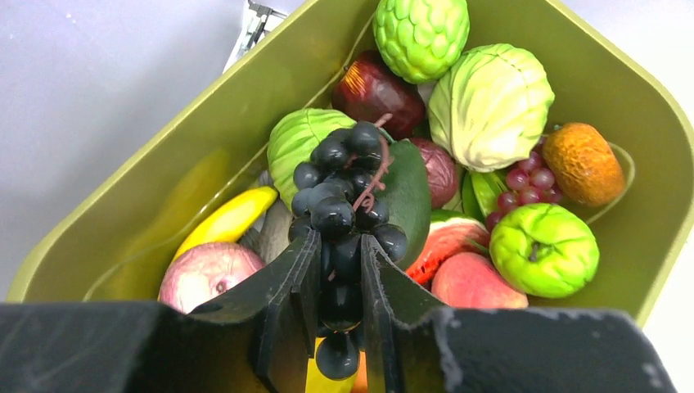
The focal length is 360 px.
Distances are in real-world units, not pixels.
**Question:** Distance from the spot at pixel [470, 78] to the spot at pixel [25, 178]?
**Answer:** It comes to 28.0 centimeters.

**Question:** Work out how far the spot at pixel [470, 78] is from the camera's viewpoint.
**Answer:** Depth: 25.5 centimeters.

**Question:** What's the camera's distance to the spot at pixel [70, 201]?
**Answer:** Roughly 22.5 centimeters.

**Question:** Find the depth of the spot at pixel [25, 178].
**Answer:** Around 18.8 centimeters.

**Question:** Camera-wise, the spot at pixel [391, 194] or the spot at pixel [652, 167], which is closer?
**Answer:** It's the spot at pixel [391, 194].

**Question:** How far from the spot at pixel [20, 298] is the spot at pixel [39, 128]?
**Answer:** 8.9 centimeters

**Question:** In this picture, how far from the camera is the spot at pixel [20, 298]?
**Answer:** 16.1 centimeters, roughly.

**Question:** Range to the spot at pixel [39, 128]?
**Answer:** The depth is 18.7 centimeters.

